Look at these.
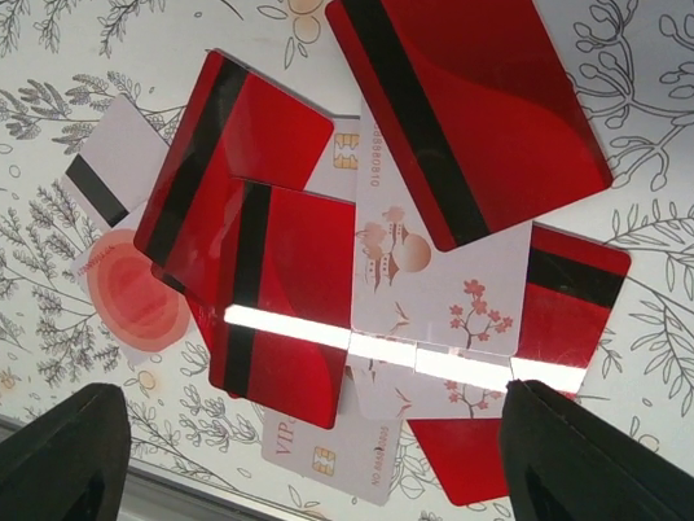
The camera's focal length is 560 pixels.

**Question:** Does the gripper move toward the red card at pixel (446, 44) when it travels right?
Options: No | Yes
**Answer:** Yes

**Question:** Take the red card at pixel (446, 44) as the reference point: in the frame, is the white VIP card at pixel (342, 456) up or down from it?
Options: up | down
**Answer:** down

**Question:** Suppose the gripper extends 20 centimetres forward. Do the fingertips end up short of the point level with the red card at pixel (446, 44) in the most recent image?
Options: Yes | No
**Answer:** No

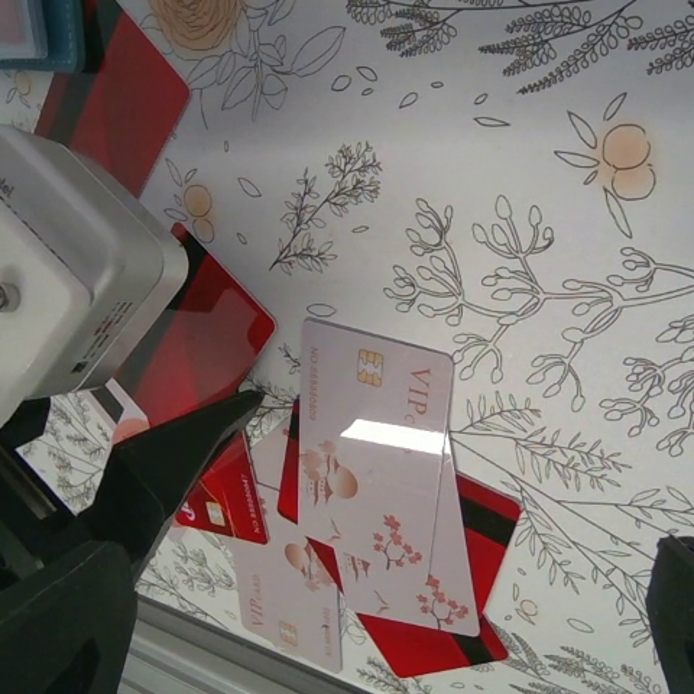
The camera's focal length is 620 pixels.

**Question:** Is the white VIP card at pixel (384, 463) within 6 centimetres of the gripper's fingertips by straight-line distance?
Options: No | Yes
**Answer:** No

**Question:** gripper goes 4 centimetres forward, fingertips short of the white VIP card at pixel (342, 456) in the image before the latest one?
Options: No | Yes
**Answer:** Yes

